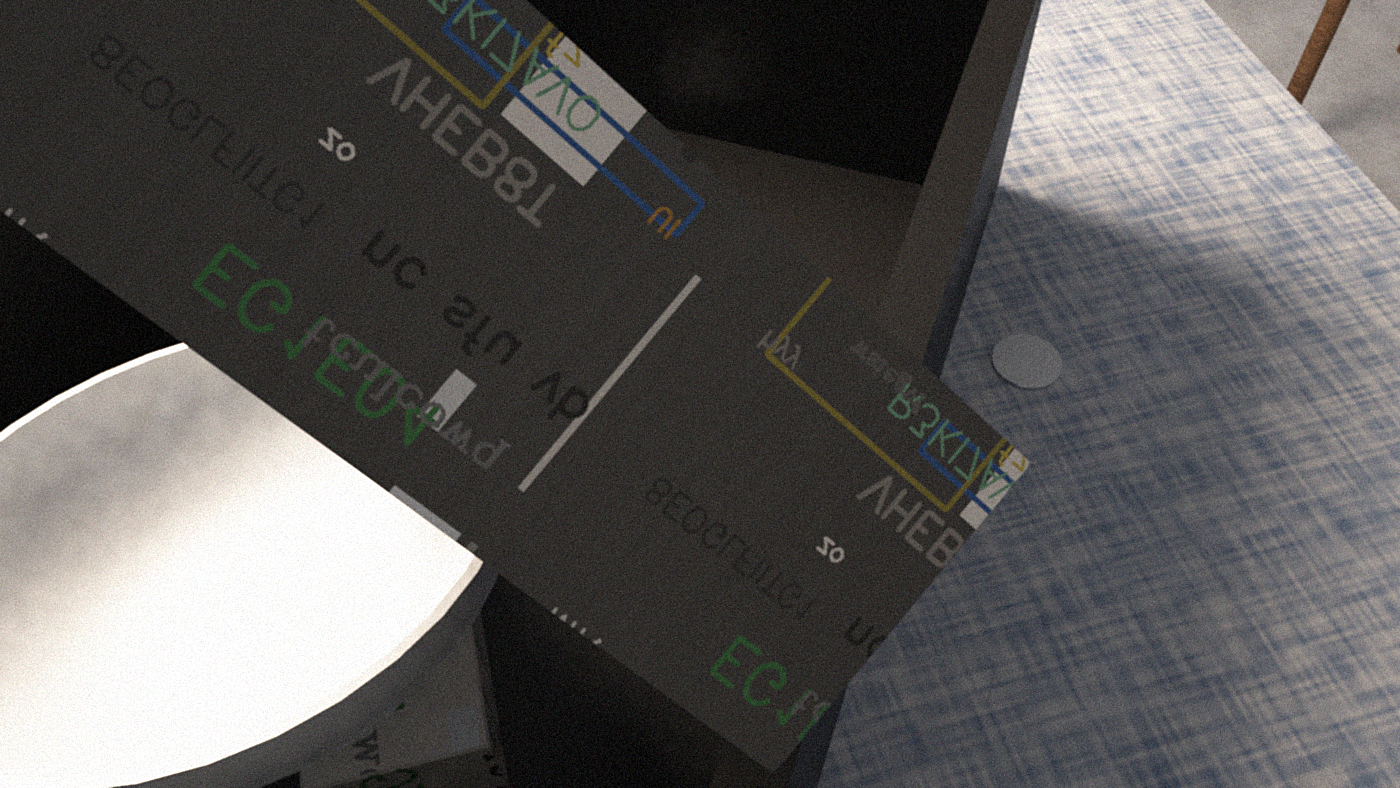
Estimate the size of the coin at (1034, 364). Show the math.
Real size: about 2.5 cm
Edges: (993, 351), (1060, 373)
Size in pixels = sqrt((1060 - 993)^2 + (373 - 351)^2) = 71 px
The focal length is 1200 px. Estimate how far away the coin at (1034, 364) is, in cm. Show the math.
Depth = focal length * real size / size in pixels = 1200 * 2.5 / 71 = 42.3 cm
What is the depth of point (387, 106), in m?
0.14
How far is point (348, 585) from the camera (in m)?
0.33
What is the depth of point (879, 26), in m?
0.44
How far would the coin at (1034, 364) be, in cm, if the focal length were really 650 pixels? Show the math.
Depth = focal length * real size / size in pixels = 650 * 2.5 / 71 = 22.9 cm
